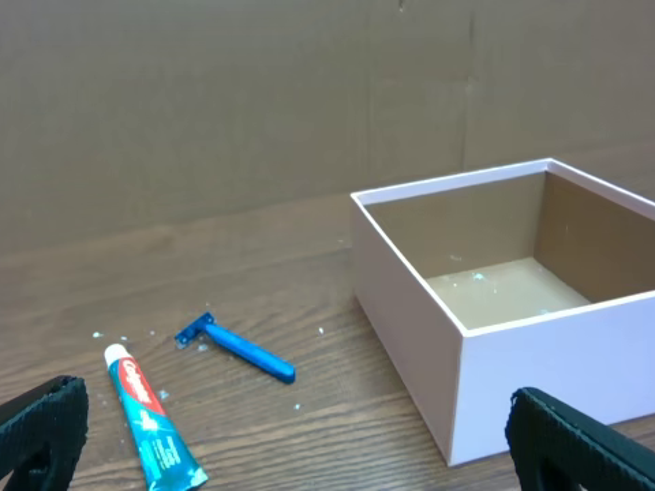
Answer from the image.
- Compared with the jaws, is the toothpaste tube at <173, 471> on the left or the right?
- That's left.
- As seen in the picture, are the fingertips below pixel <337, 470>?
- No.
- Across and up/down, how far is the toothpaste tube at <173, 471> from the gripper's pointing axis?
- It's 7.3 centimetres left and 16.6 centimetres down in the gripper's frame.
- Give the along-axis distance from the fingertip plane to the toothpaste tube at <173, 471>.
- 10.8 centimetres or so.
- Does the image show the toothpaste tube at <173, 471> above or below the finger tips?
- In the image, the toothpaste tube at <173, 471> is below the finger tips.
